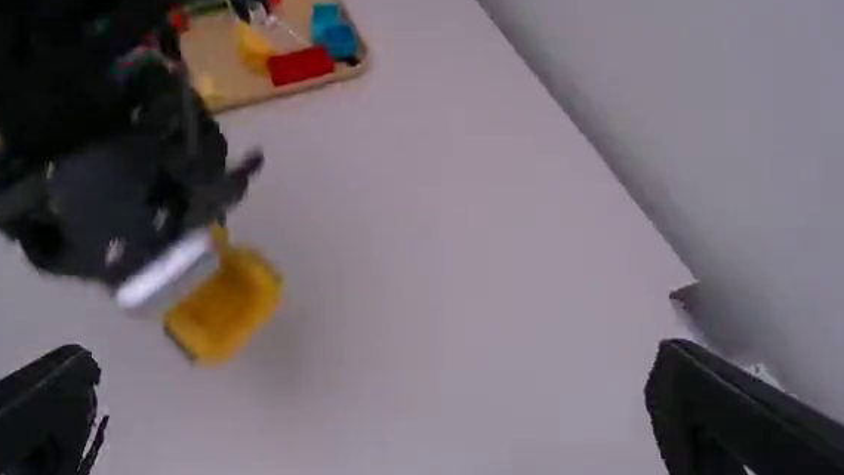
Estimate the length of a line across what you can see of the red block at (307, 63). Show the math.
Actual size ≈ 6.4 cm
Edges: (270, 72), (330, 58)
Size in the image = √((330 − 270)² + (72 − 58)²) = 62 px
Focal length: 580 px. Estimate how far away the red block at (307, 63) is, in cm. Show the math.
Distance = focal length × actual size / size in the image = 580 × 6.4 / 62 = 59.9 cm
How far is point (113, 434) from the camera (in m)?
0.39
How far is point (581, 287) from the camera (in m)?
0.45
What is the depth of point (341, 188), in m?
0.52
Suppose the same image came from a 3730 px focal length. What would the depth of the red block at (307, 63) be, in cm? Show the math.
Distance = focal length × actual size / size in the image = 3730 × 6.4 / 62 = 385.0 cm
